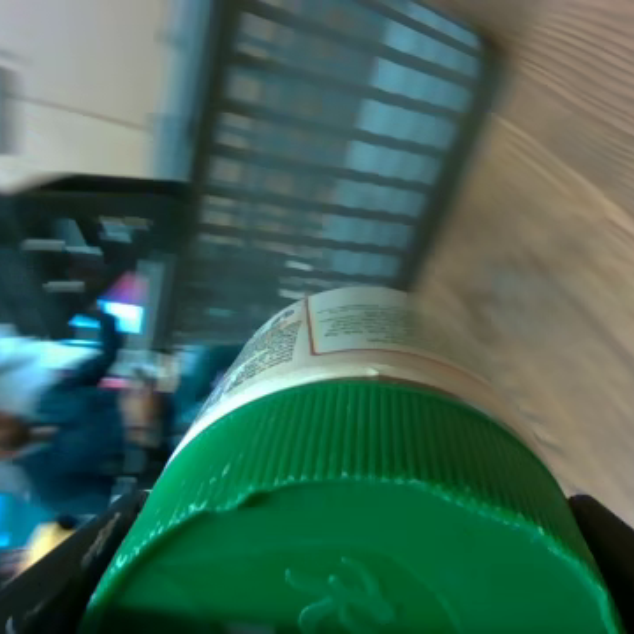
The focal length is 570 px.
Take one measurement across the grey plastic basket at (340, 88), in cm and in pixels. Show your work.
Actual size ≈ 26.8 cm
Opposite edges: (167, 169), (460, 175)
Size in the image = sqrt((460 - 167)^2 + (175 - 169)^2) = 293 px
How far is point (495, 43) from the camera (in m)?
0.544
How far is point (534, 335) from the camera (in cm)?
45.5
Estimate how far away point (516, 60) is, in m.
0.513
